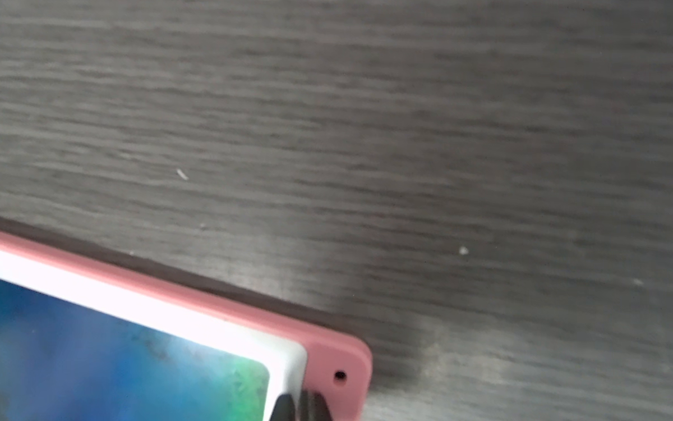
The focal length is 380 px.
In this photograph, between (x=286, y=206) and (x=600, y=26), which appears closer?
(x=600, y=26)

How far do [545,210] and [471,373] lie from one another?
3.9 centimetres

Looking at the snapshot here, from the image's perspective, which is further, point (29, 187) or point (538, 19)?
point (29, 187)

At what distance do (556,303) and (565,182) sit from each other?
0.03m

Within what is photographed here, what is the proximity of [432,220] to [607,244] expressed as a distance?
0.108ft

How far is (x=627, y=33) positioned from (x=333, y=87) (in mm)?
50

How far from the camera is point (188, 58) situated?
0.253 feet

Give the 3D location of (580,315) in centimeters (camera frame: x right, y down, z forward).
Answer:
(5.0, 2.0, 8.3)

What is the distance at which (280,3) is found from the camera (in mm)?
71

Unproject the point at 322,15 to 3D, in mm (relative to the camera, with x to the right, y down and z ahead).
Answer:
(-3, -35, 71)

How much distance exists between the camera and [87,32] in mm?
79

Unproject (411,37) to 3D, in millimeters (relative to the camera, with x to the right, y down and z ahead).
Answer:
(14, -30, 70)

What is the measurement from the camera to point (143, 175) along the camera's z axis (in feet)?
0.29

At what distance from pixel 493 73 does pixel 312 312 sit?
62mm

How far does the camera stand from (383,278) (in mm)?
87

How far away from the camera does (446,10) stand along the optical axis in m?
0.07

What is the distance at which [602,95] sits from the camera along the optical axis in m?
0.07

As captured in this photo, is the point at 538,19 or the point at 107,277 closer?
the point at 538,19

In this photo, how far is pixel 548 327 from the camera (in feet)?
0.28

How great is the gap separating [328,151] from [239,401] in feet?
0.22

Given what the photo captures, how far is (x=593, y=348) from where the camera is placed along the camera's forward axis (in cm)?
8.5
